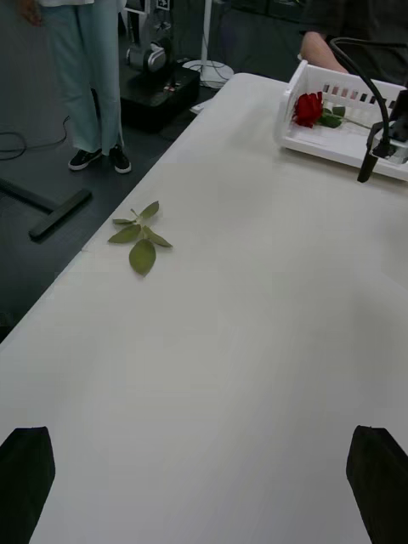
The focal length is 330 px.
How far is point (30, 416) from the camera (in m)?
0.387
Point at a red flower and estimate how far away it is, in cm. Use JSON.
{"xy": [306, 110], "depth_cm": 83.4}
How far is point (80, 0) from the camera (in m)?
1.285
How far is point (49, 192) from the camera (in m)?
1.743
